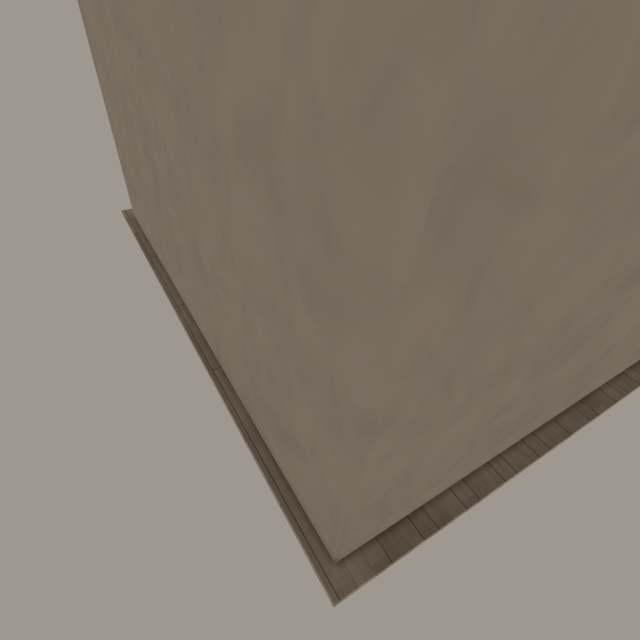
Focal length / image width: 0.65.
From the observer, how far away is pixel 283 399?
2023 millimetres

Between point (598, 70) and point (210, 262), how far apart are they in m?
1.940

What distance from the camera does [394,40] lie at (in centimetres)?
74.6

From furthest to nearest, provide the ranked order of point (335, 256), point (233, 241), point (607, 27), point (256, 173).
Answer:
1. point (233, 241)
2. point (256, 173)
3. point (335, 256)
4. point (607, 27)

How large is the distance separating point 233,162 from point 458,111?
41.16 inches

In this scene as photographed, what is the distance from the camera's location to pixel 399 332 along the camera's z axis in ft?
3.645

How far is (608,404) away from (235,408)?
2656mm

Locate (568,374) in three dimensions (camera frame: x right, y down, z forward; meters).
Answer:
(1.415, 0.310, 2.403)

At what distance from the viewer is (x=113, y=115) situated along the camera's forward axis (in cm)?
370.1

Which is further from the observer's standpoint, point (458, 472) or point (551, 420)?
point (551, 420)

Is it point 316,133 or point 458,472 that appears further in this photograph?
point 458,472

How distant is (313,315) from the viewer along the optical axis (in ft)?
4.645

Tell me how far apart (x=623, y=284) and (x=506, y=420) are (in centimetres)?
87.5

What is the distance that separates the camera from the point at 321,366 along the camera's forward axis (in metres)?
1.496

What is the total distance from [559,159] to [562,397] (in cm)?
212.2

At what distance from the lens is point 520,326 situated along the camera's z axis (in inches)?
61.07

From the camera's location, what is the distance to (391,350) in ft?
3.760

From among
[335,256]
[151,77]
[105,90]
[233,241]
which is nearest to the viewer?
[335,256]

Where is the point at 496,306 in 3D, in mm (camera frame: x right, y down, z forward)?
(559, -43, 1335)

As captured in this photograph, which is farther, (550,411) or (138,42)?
(550,411)

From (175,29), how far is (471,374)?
1.779m

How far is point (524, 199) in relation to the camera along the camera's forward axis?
1.046 metres

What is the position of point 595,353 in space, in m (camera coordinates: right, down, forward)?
(1.597, 0.194, 2.446)
